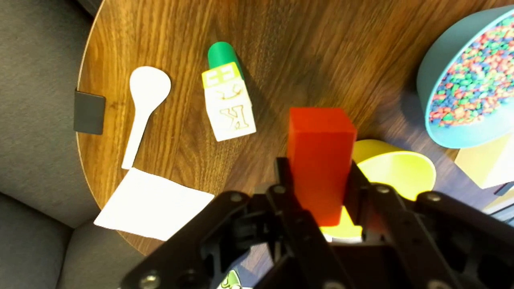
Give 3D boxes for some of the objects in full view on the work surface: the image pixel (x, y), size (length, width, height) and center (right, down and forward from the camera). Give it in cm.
- white block: [228, 103], [3.0, 2.7, 12.3], [-2.9, -5.6, 25.0] cm

